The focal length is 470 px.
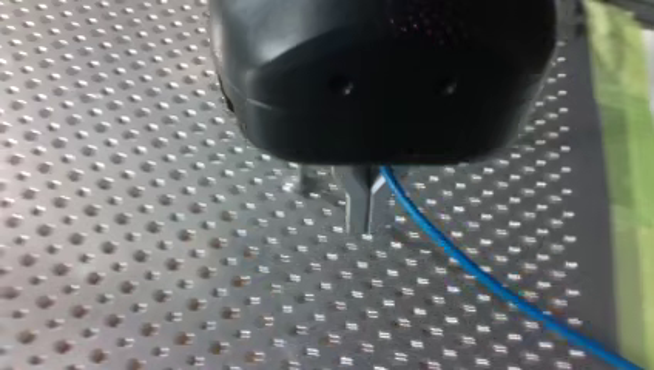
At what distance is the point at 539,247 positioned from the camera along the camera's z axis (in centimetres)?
32.5

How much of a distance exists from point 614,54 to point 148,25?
1.330 feet

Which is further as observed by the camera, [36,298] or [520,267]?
[520,267]

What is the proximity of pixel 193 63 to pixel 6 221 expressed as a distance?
16.6cm

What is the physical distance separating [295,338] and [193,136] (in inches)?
6.18

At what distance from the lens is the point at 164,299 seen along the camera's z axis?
27.5cm

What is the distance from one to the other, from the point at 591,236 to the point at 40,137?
385 mm

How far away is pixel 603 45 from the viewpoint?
432 mm

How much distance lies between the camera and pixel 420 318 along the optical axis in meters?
0.29

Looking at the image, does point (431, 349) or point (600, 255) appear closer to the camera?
point (431, 349)

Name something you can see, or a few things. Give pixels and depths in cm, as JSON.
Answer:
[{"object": "green tape", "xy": [616, 116], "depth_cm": 39.3}]

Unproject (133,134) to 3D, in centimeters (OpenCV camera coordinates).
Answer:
(-13.8, -4.5, 32.7)

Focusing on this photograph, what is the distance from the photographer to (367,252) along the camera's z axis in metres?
0.31

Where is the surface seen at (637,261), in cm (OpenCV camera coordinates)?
(21.4, 4.3, 32.9)

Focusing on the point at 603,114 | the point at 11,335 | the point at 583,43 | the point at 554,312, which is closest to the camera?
the point at 11,335

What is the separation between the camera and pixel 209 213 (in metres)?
0.30

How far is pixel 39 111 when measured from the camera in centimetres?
32.3

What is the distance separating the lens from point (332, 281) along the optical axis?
294 millimetres
